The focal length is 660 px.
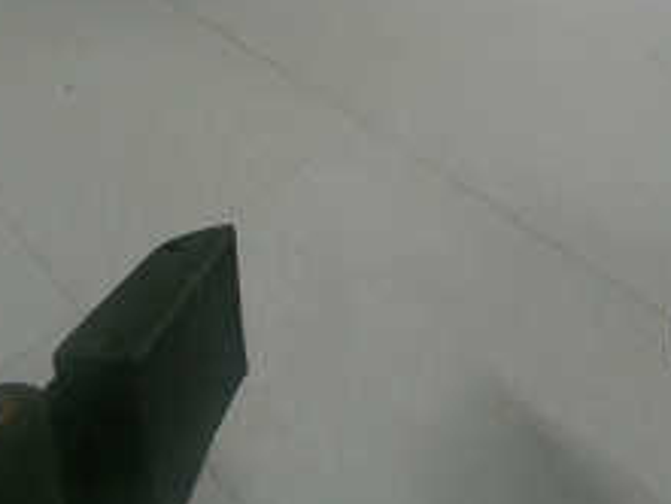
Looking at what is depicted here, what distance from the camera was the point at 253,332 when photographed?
16.1cm

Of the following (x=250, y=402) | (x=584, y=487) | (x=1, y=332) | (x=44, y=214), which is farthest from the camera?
(x=44, y=214)

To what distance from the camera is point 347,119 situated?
20.3 centimetres

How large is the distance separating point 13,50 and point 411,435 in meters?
0.202

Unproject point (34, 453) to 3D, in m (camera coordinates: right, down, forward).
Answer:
(-0.027, 0.018, 0.063)

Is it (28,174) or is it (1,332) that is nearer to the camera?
(1,332)

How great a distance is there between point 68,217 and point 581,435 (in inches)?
5.74

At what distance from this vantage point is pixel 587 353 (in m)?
0.145

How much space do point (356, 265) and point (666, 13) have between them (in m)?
0.150

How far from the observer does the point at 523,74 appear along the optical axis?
20.7 cm

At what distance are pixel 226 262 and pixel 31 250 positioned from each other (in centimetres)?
11.2

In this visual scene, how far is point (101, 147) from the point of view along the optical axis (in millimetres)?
208

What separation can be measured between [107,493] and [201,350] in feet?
0.066

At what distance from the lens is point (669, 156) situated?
0.585 ft

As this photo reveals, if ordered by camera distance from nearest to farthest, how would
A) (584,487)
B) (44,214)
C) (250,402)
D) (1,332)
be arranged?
1. (584,487)
2. (250,402)
3. (1,332)
4. (44,214)

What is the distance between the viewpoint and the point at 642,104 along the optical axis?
0.193 meters

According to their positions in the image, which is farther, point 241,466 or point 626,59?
point 626,59

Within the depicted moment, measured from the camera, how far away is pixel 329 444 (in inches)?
5.55

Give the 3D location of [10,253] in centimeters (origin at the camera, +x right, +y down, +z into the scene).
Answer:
(-8.6, 0.0, 18.6)

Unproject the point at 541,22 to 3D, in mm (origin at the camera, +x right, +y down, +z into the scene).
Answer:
(73, -81, 223)

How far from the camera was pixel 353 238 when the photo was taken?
0.175m

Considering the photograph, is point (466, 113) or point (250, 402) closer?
point (250, 402)

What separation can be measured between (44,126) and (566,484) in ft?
0.608
